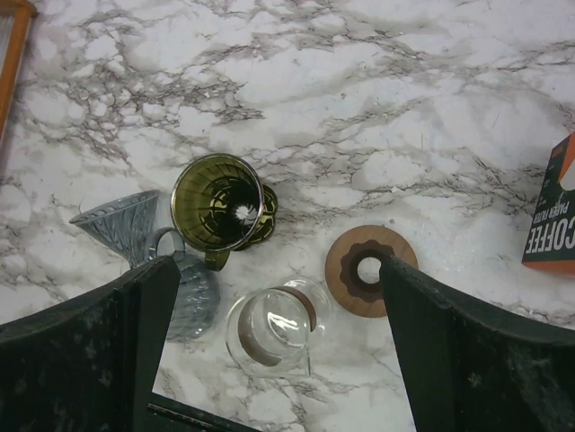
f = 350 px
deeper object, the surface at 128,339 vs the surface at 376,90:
The surface at 376,90
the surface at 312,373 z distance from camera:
40.9cm
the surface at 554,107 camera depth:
38.4cm
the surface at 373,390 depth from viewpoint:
39.2cm
